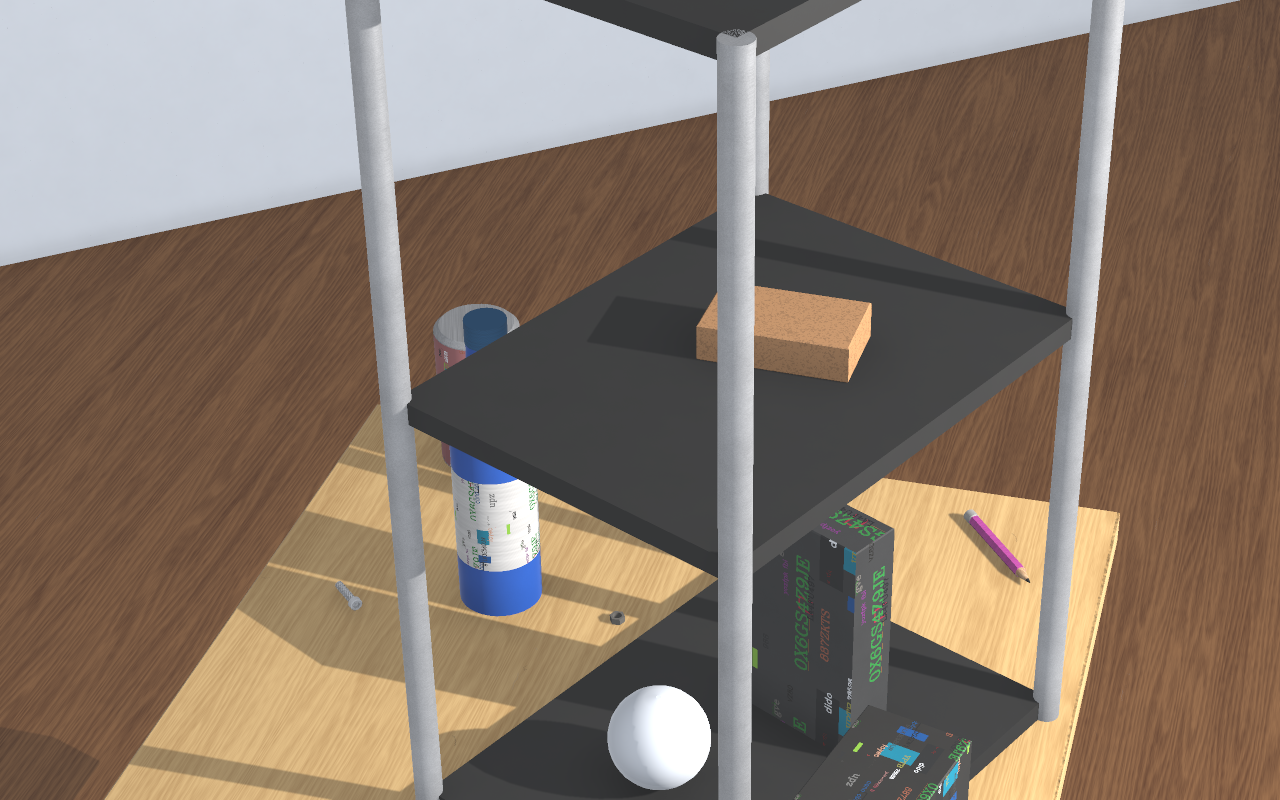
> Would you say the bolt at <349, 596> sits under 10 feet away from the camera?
Yes.
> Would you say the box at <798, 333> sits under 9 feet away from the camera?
Yes.
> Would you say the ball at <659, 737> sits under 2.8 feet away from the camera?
No.
